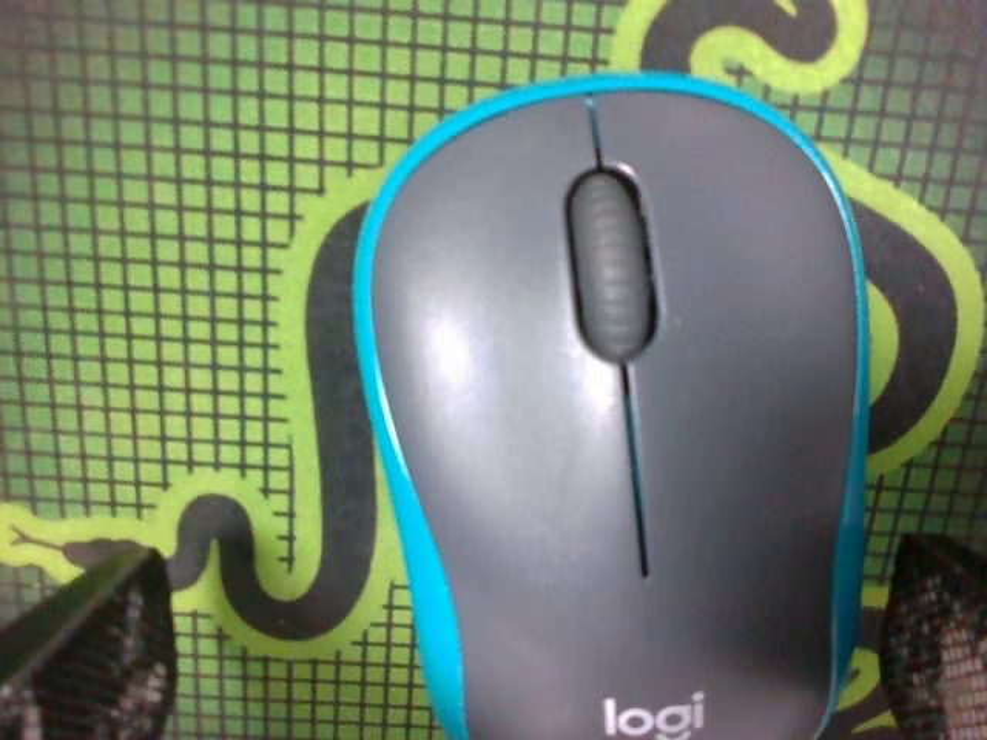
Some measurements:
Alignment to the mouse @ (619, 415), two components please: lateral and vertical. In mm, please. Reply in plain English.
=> For the TCP to aim directly at the mouse @ (619, 415), the required in-plane correction is 9 millimeters right and 32 millimeters up.
